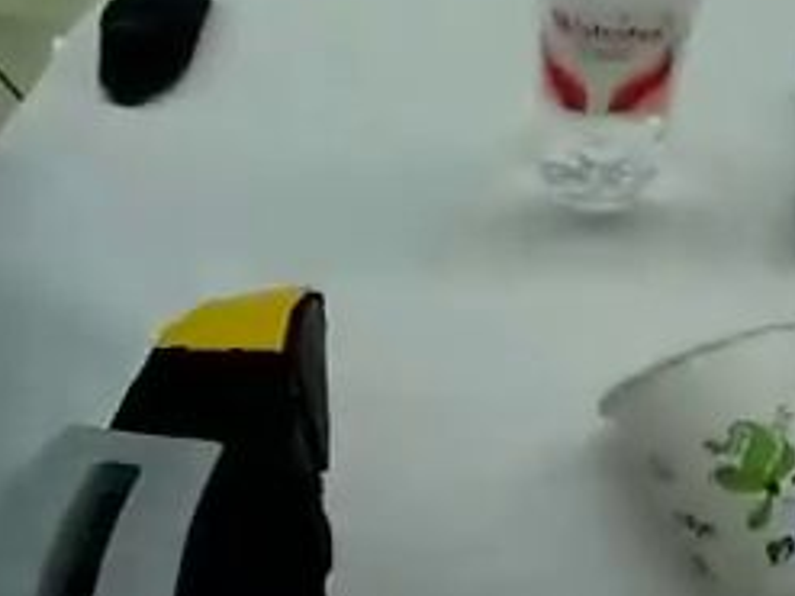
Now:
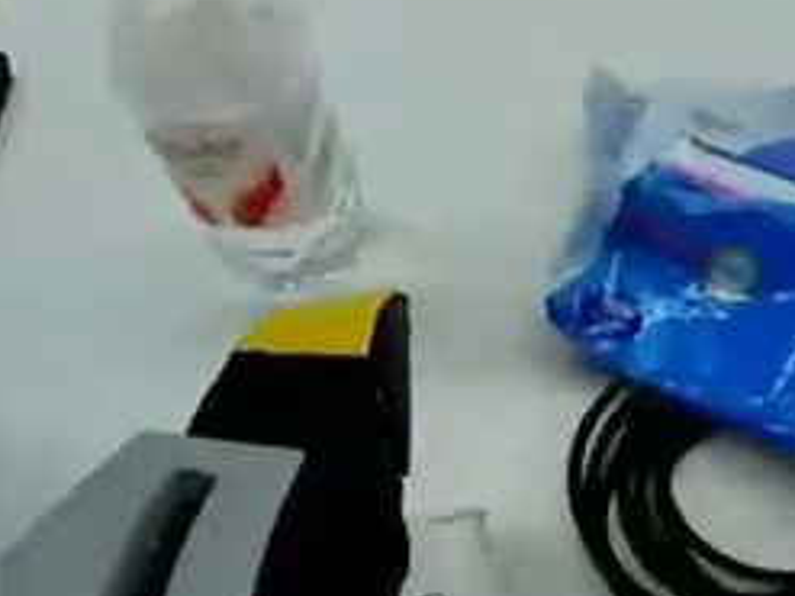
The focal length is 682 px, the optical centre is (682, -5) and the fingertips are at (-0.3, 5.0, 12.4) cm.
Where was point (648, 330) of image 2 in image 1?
out of view
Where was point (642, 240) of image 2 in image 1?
out of view
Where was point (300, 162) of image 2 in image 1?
[677, 63]
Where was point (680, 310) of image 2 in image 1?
out of view
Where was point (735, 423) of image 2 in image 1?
out of view
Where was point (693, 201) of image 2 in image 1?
out of view
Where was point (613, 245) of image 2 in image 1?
out of view
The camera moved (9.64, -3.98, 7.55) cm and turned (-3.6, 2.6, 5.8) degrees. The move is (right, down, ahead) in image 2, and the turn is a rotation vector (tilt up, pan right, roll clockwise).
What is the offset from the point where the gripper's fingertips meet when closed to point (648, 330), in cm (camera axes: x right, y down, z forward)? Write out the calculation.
Same point in image 1: out of view, so can't triangulate
Depth ≈ 19.7 cm
Right of the camera ≈ -1.1 cm
Down from the camera ≈ 10.6 cm
Offset = (right, down, depth) - fingertips = (-1.1, 10.6, 19.7) - (-0.3, 5.0, 12.4) = (-0.8, 5.6, 7.3) cm
Would closing now pinch that exact spot? no
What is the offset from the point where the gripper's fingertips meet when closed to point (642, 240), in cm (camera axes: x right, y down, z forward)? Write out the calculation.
Same point in image 1: out of view, so can't triangulate
Depth ≈ 21.8 cm
Right of the camera ≈ -1.4 cm
Down from the camera ≈ 8.2 cm
Offset = (right, down, depth) - fingertips = (-1.4, 8.2, 21.8) - (-0.3, 5.0, 12.4) = (-1.1, 3.2, 9.4) cm
Would closing now pinch that exact spot? no
